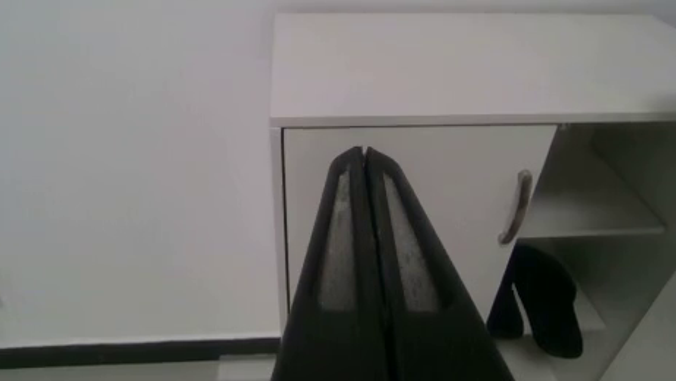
Estimate the distance from the camera to the shelf @ (597, 208). I need it in inches. Answer in JSON. -> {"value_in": 23.0}
So how far away from us is the point at (51, 101) in this picture? I need it in inches. Answer in JSON. -> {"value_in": 23.0}
From the camera, how far is the point at (60, 260)? I need it in inches. Answer in JSON. -> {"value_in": 29.7}
